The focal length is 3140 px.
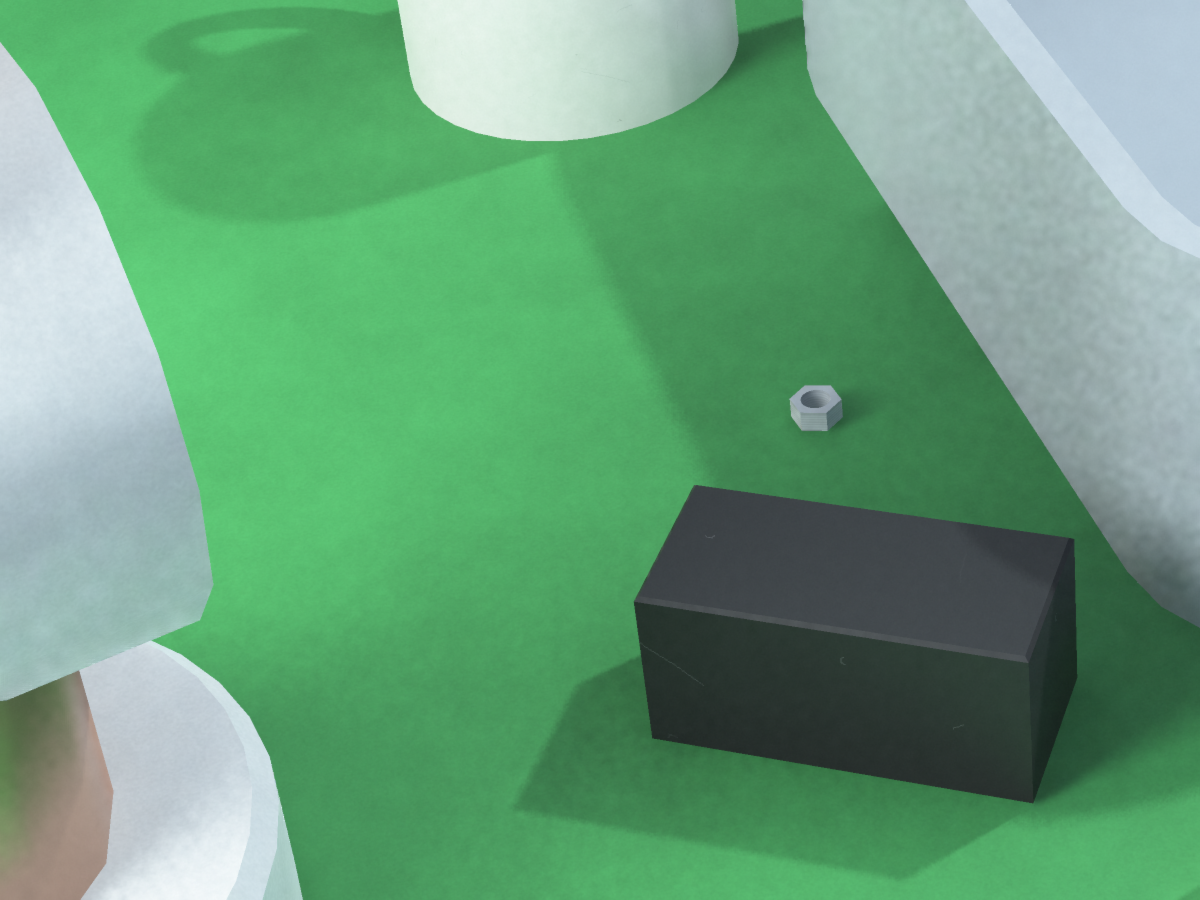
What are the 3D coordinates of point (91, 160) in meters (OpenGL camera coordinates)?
(-0.128, 0.073, -0.788)

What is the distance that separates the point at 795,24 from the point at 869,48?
90 mm

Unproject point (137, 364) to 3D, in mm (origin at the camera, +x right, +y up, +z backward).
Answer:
(-68, 13, -461)

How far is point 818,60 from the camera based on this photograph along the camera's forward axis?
763mm

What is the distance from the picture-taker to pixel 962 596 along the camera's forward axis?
1.861 ft

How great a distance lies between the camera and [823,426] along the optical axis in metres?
0.67

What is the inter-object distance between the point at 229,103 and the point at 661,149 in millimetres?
117

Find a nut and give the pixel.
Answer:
(816, 407)

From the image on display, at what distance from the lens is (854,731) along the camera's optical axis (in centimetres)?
57.8

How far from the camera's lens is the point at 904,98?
27.39 inches

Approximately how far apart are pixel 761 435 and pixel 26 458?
0.24 meters

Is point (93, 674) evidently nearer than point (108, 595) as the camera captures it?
No

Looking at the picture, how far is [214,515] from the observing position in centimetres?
66.9

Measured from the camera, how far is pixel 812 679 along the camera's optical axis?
1.882 ft

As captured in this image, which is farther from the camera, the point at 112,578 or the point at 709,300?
the point at 709,300

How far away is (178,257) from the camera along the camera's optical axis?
2.456 ft

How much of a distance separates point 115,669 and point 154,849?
0.162ft

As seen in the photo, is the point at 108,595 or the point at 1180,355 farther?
the point at 1180,355
